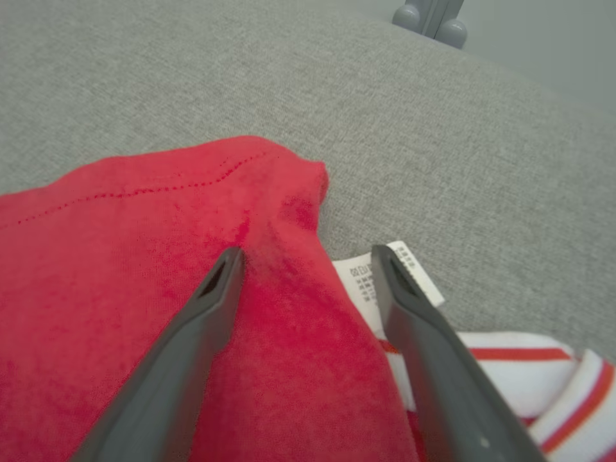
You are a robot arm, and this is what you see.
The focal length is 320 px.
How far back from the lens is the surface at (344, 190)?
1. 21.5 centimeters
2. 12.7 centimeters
2
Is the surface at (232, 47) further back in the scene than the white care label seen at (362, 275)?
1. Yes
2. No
1
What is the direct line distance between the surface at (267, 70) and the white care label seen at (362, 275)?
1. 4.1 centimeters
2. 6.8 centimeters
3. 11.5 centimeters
3
